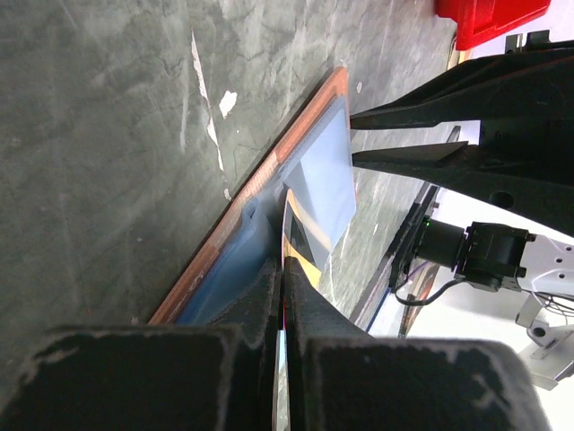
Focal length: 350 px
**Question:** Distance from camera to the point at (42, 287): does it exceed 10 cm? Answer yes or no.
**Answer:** No.

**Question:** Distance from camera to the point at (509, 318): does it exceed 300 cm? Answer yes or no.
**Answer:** No.

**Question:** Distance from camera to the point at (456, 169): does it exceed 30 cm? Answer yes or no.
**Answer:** No.

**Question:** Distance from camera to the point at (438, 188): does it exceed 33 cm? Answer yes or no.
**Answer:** Yes.

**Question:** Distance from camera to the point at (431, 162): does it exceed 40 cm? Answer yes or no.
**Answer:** No.

